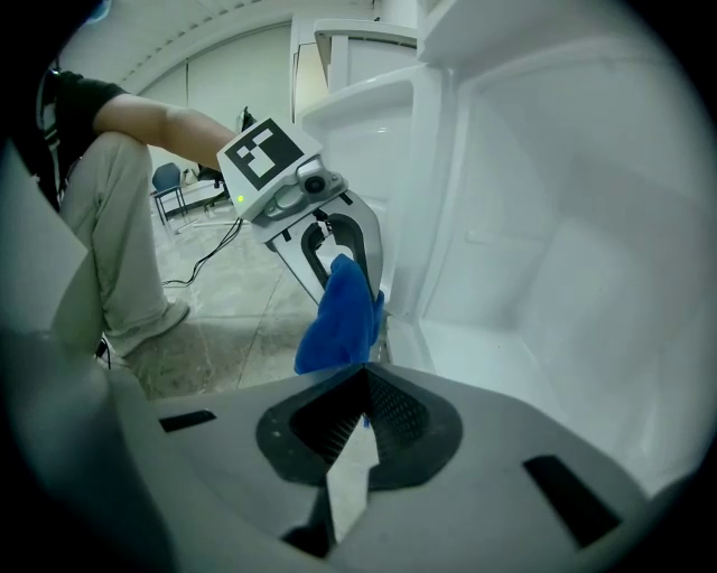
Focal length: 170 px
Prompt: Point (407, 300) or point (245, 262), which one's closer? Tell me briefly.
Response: point (407, 300)

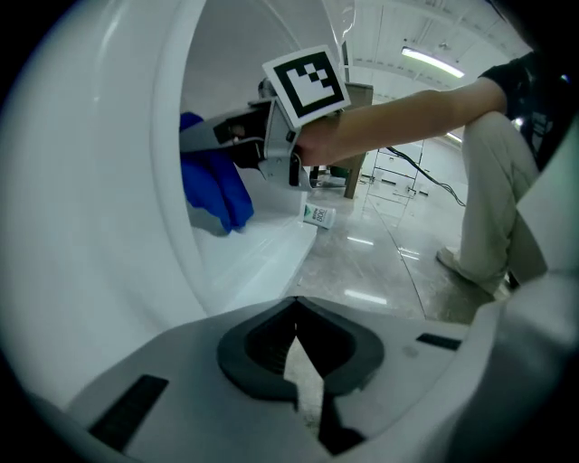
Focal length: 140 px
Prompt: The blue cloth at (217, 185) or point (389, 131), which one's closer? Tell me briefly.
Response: point (389, 131)

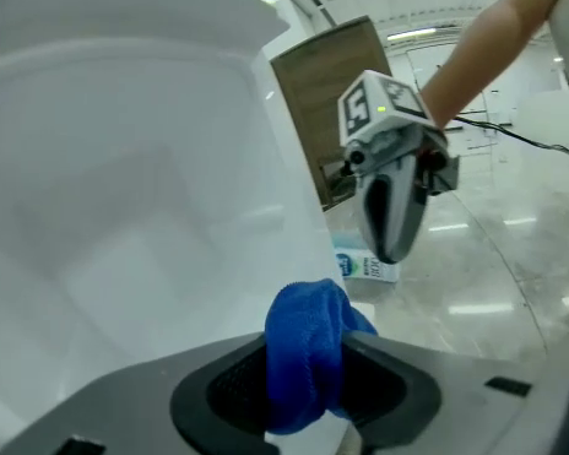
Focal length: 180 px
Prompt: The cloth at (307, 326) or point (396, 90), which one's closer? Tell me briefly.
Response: the cloth at (307, 326)

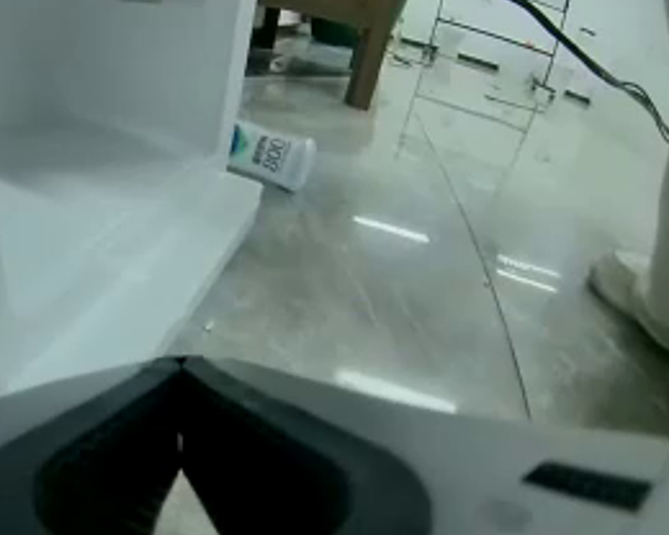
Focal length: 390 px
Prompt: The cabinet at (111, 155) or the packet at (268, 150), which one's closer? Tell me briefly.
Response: the cabinet

